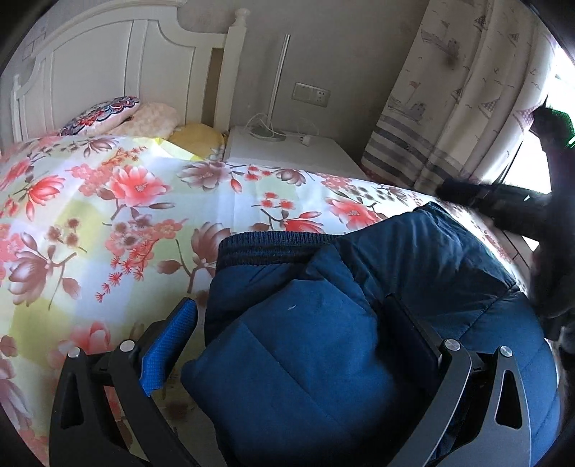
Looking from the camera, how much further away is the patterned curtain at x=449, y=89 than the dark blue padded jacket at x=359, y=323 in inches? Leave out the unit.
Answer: 16.9
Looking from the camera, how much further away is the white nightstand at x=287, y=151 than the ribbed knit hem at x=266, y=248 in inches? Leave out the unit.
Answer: 26.2
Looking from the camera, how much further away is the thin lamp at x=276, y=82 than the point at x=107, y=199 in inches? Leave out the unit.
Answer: 23.6
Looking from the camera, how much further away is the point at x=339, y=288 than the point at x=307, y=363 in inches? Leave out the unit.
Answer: 1.3
